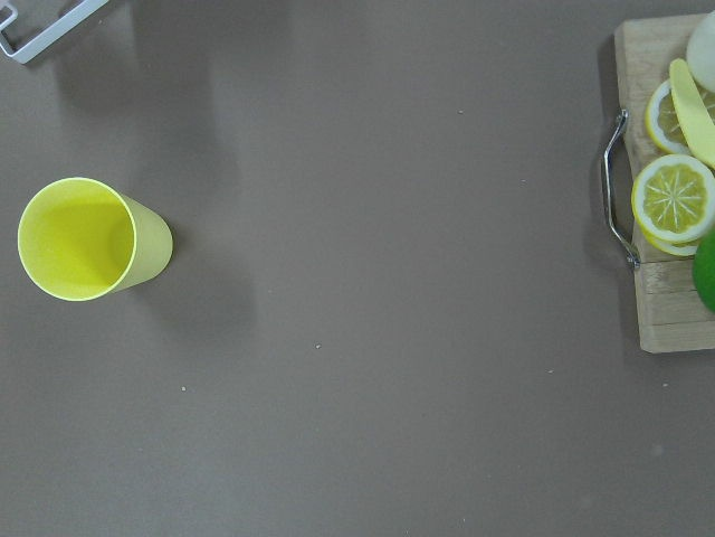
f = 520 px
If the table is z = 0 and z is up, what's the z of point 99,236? Its height is 16 millimeters.
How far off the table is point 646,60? It's 16 millimeters up.
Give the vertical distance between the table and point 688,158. Its height is 33 millimeters.
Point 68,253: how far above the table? Its height is 45 millimeters.
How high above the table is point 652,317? It's 17 millimeters up.
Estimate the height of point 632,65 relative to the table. It's 16 millimeters up.
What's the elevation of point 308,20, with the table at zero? Its height is 0 millimeters.
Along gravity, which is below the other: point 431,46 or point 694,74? It's point 431,46.
